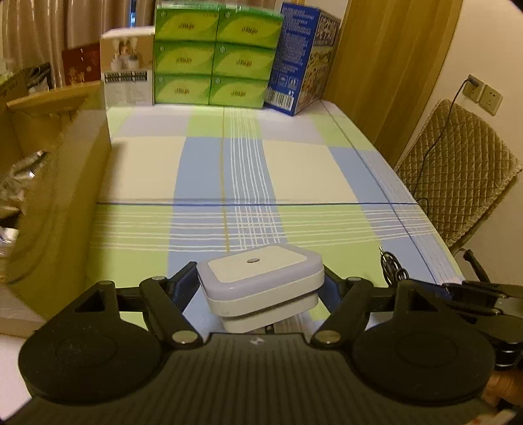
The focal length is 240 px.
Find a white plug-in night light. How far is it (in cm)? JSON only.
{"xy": [261, 278], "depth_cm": 11.0}
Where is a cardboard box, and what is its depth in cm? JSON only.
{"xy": [56, 183], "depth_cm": 16.1}
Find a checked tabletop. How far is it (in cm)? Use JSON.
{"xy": [304, 170], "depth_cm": 42.1}
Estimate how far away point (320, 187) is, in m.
0.396
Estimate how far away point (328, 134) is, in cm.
54.6
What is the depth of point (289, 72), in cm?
50.1
